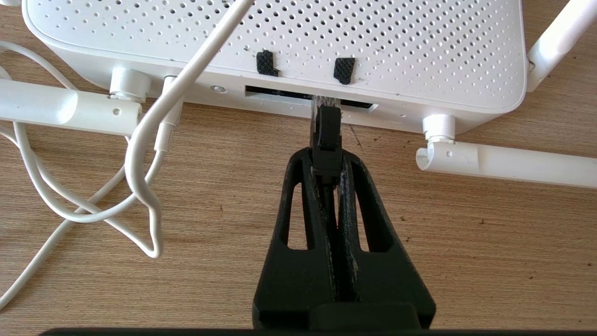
| pixel (505, 174) distance to camera | 0.145 meters. |
| measured depth of pixel (240, 104) | 0.146 meters. |
| front-most of pixel (524, 136), pixel (506, 24) | Pixel (506, 24). |
| pixel (524, 136) distance from pixel (505, 174) | 0.052 meters. |
| pixel (118, 253) distance from lens | 0.134 meters. |
| sensor-to-pixel (260, 21) distance | 0.122 meters. |
